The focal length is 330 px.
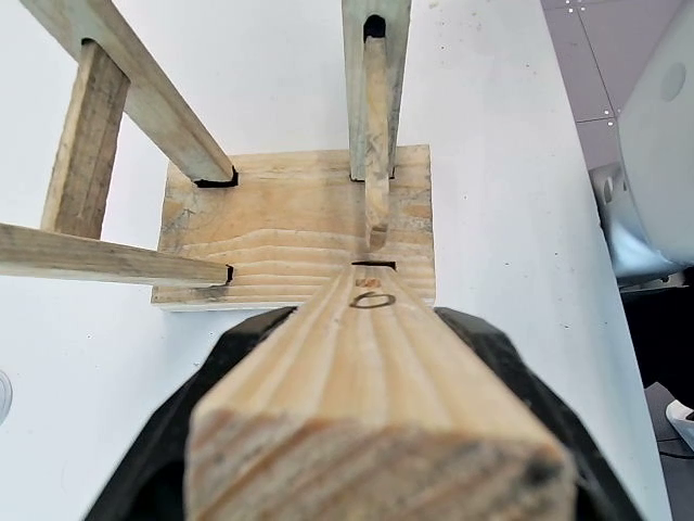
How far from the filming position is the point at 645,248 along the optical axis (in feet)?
0.856

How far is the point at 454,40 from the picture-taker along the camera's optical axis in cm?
32.7

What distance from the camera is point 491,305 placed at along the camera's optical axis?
0.270 metres

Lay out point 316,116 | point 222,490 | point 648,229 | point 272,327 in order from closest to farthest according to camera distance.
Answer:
point 222,490
point 272,327
point 648,229
point 316,116

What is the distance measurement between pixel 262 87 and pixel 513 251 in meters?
0.284

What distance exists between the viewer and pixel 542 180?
0.291m

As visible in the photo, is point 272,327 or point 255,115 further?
point 255,115

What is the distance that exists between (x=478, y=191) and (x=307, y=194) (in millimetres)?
152

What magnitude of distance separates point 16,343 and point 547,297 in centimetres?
45.6

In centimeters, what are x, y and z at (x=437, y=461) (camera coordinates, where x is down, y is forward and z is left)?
(2.6, 4.8, -1.2)

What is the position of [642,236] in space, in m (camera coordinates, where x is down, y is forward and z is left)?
(-0.039, 0.258, -0.225)

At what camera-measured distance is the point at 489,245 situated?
281mm

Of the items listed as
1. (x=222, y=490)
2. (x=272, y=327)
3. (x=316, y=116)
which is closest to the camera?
(x=222, y=490)

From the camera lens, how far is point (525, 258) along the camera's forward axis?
0.277 m

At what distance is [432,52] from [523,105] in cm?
10.4

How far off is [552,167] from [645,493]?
0.267 m

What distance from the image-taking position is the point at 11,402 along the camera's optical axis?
0.274 meters

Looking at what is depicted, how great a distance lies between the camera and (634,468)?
0.240 metres

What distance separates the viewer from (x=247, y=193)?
26.1cm

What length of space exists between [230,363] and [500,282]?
0.836 feet

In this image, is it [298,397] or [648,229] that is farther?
[648,229]

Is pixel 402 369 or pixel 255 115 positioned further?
pixel 255 115

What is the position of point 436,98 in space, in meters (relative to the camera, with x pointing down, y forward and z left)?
(-0.178, 0.314, -0.077)
